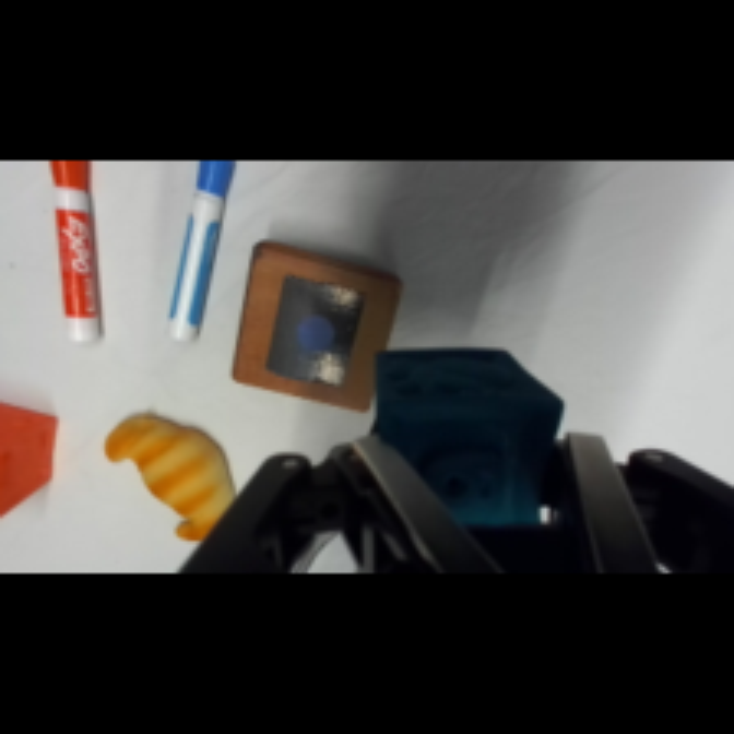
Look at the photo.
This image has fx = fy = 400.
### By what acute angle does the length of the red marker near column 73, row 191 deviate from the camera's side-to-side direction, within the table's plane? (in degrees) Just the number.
85

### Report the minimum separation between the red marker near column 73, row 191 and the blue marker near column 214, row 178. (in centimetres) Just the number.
5.0

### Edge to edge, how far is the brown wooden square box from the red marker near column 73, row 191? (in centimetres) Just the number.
9.9

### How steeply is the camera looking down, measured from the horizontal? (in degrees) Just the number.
75

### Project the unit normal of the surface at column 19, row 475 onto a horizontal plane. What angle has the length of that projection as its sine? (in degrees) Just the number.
89

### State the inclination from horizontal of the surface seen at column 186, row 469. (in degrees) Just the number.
18

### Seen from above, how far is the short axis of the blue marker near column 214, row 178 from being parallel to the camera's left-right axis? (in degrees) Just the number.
20

